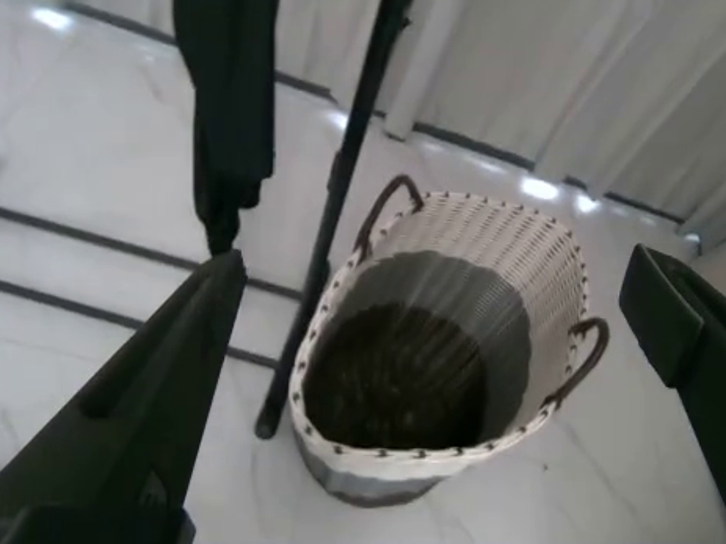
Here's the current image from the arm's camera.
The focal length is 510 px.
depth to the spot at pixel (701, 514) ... 107.5 cm
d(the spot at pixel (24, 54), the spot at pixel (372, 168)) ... 87.4 cm
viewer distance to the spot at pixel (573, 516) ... 99.6 cm
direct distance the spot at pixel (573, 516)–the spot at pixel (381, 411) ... 44.7 cm
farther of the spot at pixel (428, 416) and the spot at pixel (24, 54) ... the spot at pixel (24, 54)
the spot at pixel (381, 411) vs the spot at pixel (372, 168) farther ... the spot at pixel (372, 168)
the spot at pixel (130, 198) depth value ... 112.1 cm
